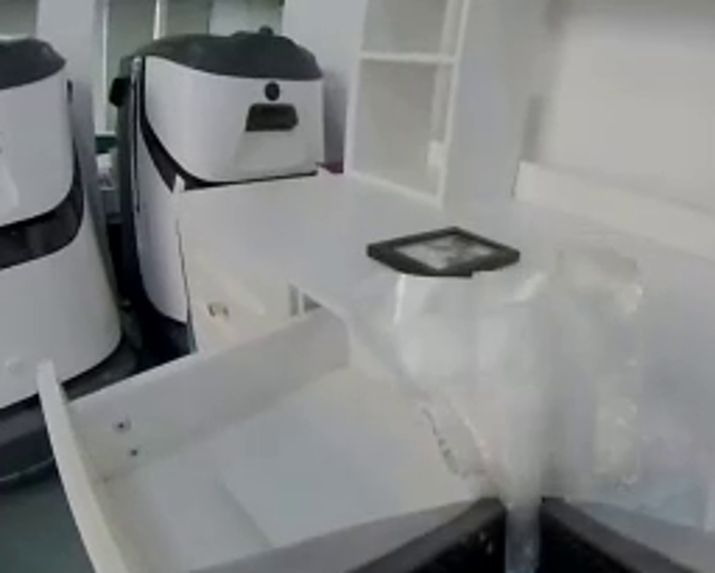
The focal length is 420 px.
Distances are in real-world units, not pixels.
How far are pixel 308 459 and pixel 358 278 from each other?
0.591 ft

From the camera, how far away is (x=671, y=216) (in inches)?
23.01

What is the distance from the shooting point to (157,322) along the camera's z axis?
1.45 metres

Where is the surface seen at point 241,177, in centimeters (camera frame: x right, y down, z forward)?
(-33.2, -30.1, 121.7)

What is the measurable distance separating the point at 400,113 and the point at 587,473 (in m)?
0.91

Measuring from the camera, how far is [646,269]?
49.3cm

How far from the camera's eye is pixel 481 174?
2.464ft

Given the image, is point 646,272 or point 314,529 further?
point 646,272

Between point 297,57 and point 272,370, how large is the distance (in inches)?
43.00

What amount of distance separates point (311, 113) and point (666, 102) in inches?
39.29

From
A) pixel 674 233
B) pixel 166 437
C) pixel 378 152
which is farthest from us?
pixel 378 152

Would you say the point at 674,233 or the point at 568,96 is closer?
the point at 674,233

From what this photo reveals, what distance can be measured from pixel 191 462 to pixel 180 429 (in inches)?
1.28

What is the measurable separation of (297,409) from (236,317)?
0.751 ft

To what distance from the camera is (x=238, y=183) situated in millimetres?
1225

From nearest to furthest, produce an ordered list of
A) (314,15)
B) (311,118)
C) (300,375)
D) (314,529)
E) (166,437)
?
(314,529) → (166,437) → (300,375) → (311,118) → (314,15)

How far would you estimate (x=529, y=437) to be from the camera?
96 mm

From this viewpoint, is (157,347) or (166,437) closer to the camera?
(166,437)

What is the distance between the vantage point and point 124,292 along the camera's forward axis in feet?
5.49

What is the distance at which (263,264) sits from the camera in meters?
0.49

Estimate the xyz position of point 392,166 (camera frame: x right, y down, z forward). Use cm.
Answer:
(7.0, -26.9, 93.7)

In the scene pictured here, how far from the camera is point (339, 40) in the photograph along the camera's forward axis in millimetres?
1386

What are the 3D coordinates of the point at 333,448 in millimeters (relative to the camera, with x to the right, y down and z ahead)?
(-26, 146, 381)
